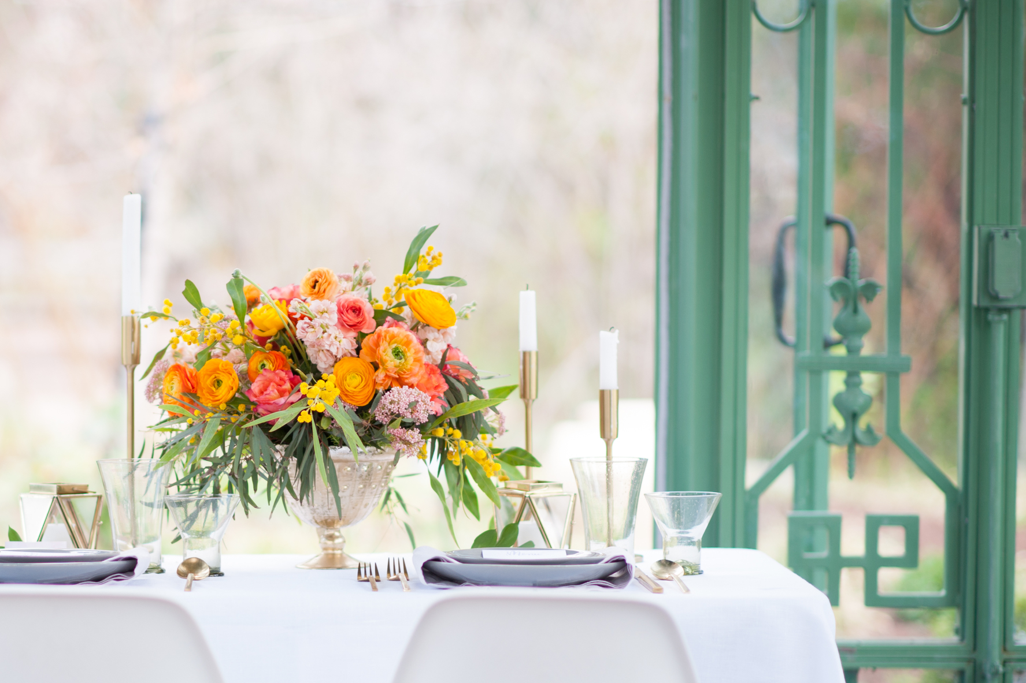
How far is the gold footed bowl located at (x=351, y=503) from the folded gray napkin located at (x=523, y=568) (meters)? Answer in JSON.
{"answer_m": 0.28}
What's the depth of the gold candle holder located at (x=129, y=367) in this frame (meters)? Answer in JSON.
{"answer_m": 1.85}
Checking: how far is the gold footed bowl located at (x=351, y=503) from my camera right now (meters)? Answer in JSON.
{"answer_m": 1.78}
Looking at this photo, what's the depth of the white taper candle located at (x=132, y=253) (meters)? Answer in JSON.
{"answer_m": 1.84}
